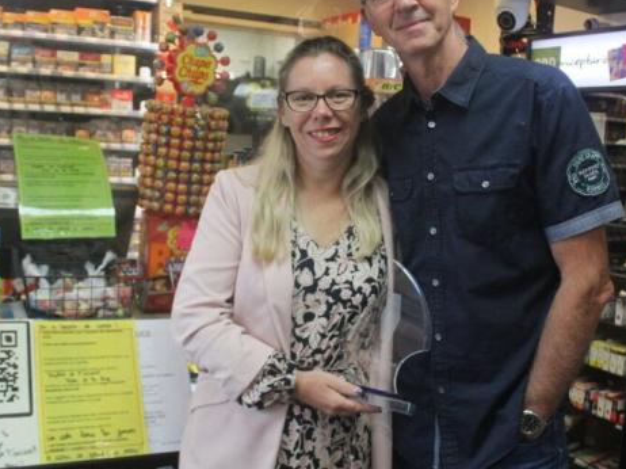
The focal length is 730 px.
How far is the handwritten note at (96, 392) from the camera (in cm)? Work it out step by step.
Endpoints: (89, 320), (89, 460)
Actual size: about 37.1 cm
Size in the image = 460 - 320 = 140 px
Depth = focal length * actual size / size in the image = 730 * 37.1 / 140 = 193.4 cm
